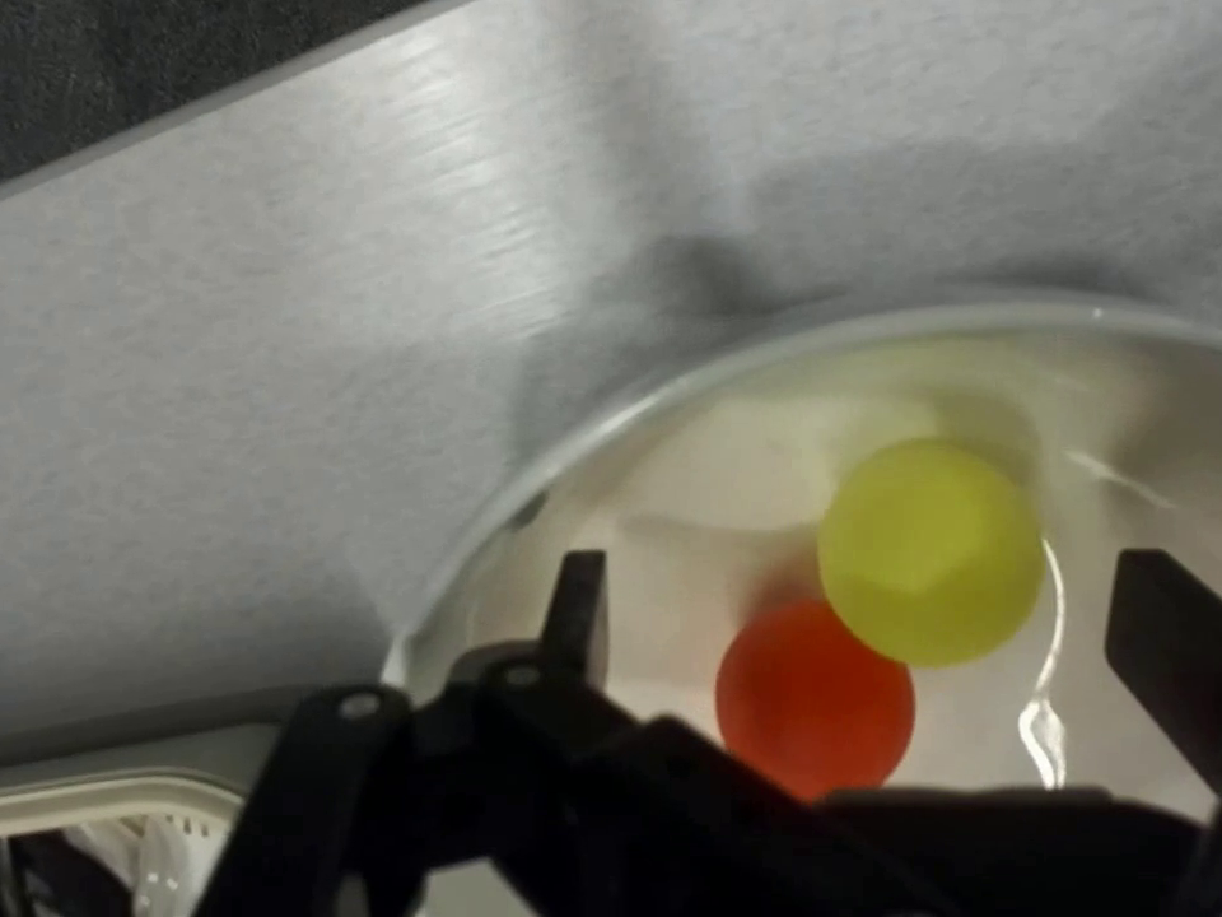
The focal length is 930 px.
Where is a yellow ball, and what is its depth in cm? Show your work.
Location: (927, 536)
Opposite edges: (830, 505), (1031, 606)
Size in pixels = sqrt((1031 - 830)^2 + (606 - 505)^2) = 225 px
True size: about 4.2 cm
Distance from the camera = focal length * true size / size in pixels = 930 * 4.2 / 225 = 17.4 cm
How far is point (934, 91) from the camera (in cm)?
17.2
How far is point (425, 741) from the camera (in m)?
0.111
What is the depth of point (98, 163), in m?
0.188
